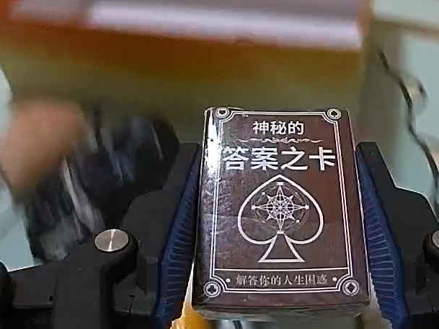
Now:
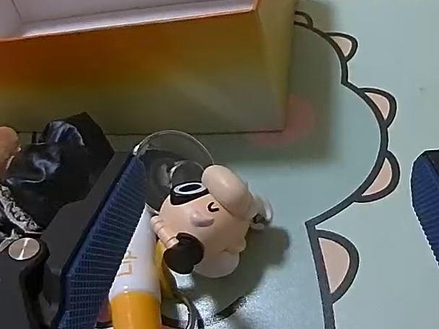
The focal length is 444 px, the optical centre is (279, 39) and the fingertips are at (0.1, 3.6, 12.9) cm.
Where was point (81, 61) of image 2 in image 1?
[159, 55]
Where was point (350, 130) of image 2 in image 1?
[408, 178]
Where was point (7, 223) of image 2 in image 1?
[72, 210]
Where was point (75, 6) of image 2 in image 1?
out of view
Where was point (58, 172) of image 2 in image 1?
[133, 170]
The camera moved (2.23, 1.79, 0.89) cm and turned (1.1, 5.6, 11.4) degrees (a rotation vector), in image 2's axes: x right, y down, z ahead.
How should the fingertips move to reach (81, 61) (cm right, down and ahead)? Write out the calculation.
Same point in image 1: (159, 55)
Lens distortion: too large to triangulate
Estimated depth ~ 18.6 cm
Right of the camera ~ -9.0 cm
Down from the camera ~ 1.0 cm
Offset = (right, down, depth) - fingertips = (-9.0, 1.0, 18.6) - (0.1, 3.6, 12.9) = (-9.1, -2.6, 5.7) cm
Is that point where the fingertips would close? no
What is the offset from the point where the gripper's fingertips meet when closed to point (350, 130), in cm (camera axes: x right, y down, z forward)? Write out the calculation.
Same point in image 1: (408, 178)
Lens distortion: too large to triangulate
Estimated depth ~ 20.1 cm
Right of the camera = (x - centre x) * depth / focal length = (350 - 279) * 20.1 / 444 = 3.2 cm
Down from the camera = (y - centre y) * depth / focal length = (130 - 39) * 20.1 / 444 = 4.1 cm
Offset = (right, down, depth) - fingertips = (3.2, 4.1, 20.1) - (0.1, 3.6, 12.9) = (3.1, 0.5, 7.2) cm
Is that point where the fingertips would close? no
